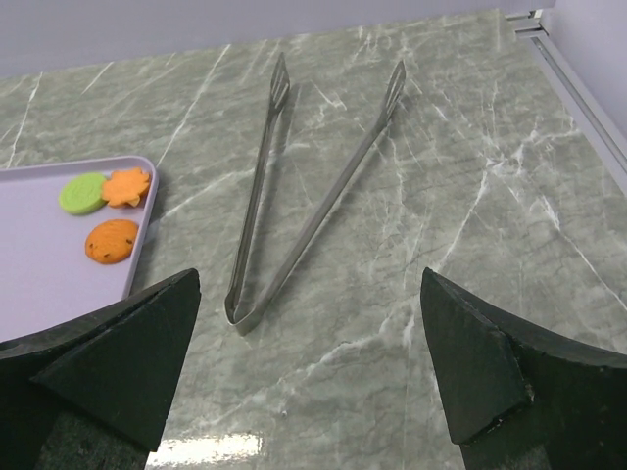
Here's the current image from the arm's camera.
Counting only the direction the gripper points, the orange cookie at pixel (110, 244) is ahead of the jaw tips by 10.2 cm.
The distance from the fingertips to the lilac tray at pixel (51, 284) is 24.8 cm.
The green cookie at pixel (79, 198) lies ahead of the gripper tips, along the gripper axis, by 15.2 cm.
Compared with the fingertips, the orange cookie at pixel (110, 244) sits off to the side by 16.0 cm left.
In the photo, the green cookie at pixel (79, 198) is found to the left of the gripper.
